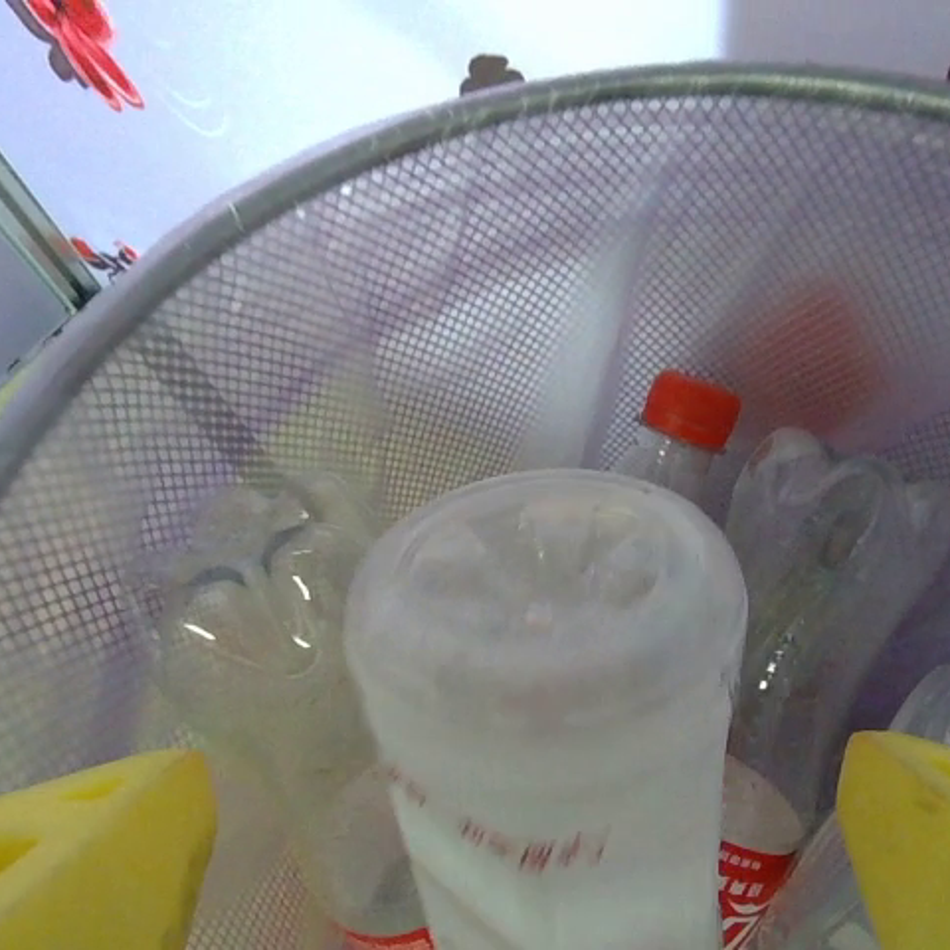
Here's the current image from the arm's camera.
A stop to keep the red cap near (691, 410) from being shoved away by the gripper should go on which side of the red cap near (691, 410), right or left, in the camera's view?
right
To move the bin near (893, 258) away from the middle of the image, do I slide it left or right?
right
